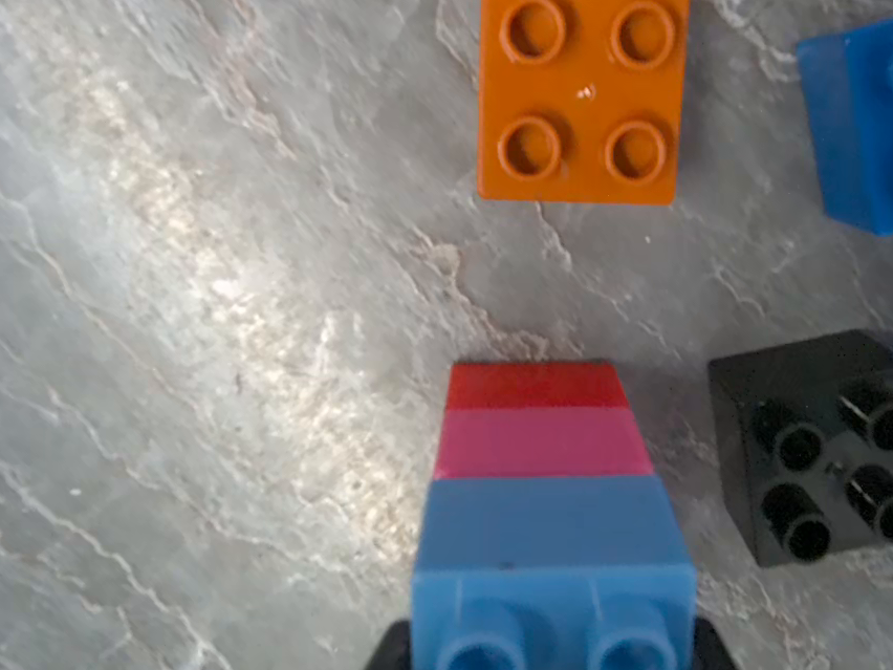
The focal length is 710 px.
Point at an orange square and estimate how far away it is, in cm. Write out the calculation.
Pixel: (579, 42)
Edge pixels: (480, 86), (683, 94)
Size in the image = √((683 - 480)² + (94 - 86)²) = 203 px
Real size ≈ 3.1 cm
Depth = focal length · real size / size in the image = 710 · 3.1 / 203 = 10.8 cm
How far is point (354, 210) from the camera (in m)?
0.128
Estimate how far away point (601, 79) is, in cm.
10.7
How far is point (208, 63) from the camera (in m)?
0.122
